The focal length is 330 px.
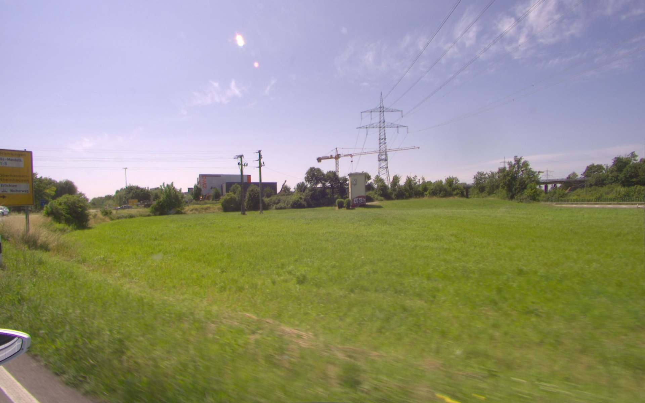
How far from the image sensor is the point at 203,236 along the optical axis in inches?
1028

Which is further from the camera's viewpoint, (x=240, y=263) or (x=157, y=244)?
(x=157, y=244)

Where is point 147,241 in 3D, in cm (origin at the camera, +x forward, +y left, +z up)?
(2440, 1299, -240)

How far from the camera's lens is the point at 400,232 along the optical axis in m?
24.9

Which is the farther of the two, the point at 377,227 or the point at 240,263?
the point at 377,227

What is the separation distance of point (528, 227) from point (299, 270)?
23764 mm

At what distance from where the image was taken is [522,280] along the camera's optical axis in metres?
10.3

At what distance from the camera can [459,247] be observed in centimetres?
1686

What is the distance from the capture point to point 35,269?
825 centimetres

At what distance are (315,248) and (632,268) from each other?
13.1 m

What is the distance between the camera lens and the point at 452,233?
77.5ft

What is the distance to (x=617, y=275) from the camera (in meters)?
10.8

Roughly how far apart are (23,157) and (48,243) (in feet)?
15.7

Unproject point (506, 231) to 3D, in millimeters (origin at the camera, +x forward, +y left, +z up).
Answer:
(26317, -14653, -1803)

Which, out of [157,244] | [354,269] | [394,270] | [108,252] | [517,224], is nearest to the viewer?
[394,270]

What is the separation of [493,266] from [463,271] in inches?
62.6

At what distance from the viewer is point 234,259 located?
605 inches

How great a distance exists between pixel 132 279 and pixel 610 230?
29.6 metres

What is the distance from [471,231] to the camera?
85.8ft

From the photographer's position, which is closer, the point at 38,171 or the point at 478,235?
the point at 38,171

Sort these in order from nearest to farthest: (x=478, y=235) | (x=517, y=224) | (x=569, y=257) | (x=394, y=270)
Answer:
(x=394, y=270), (x=569, y=257), (x=478, y=235), (x=517, y=224)

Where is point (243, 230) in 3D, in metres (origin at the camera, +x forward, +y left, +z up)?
(31.87, 7.67, -2.09)

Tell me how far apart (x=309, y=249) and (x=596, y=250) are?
1385 centimetres
